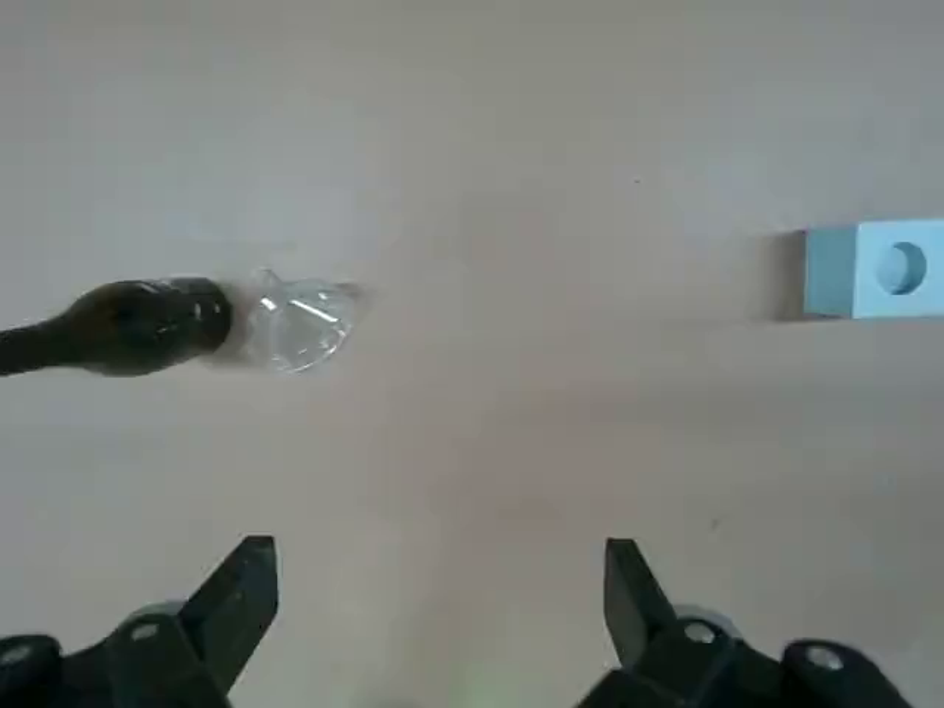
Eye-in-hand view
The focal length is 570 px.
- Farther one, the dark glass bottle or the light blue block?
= light blue block
